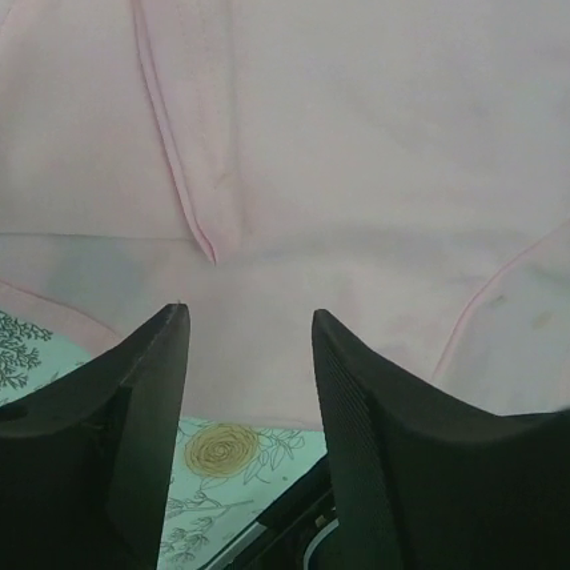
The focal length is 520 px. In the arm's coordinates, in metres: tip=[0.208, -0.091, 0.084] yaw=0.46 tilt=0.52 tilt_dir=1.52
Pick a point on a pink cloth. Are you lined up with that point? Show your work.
Pink cloth: at (384, 129)
Going straight down, the gripper lands at: (198, 224)
Offset right in the picture ≈ 0.081 m
Offset up in the picture ≈ 0.036 m
Picture right, in the arm's axes = (cos(yaw), sin(yaw)) = (cos(0.46), sin(0.46)) = (0.896, 0.444)
Picture up, in the arm's axes = (-sin(yaw), cos(yaw)) = (-0.444, 0.896)
Move = offset right × picture right + offset up × picture up = 0.081 × (0.896, 0.444) + 0.036 × (-0.444, 0.896) = (0.057, 0.068) m
Target = tip + move = (0.208, -0.091) + (0.057, 0.068) = (0.265, -0.023) m
Distance to move = √(0.057² + 0.068²) = 0.089 m
Lined up (within 0.02 m)? 0.089 ≥ 0.02, so no
